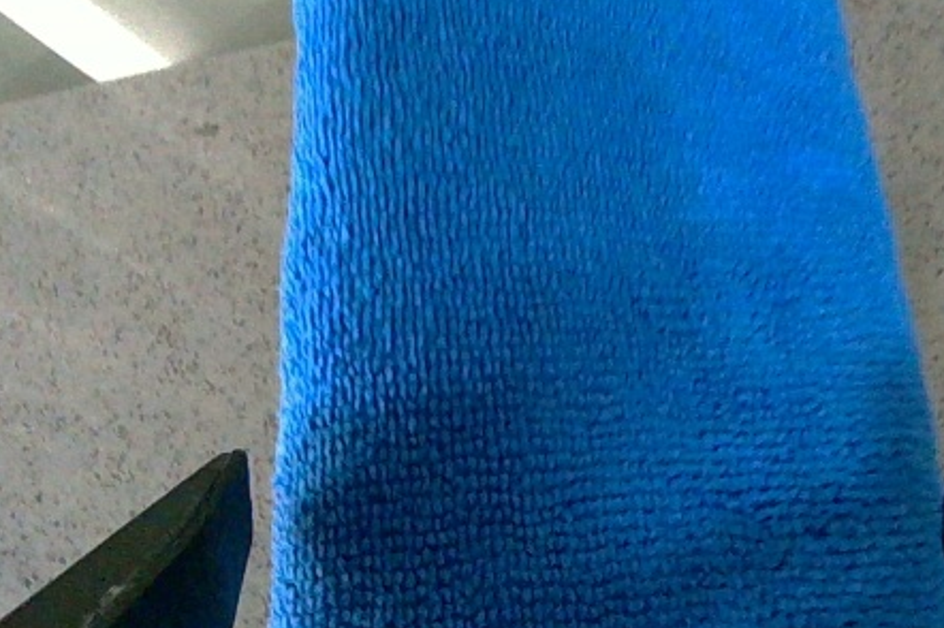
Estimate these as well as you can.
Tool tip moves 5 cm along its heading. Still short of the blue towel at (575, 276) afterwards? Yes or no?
No.
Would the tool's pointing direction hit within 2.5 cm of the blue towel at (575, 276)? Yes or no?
Yes.
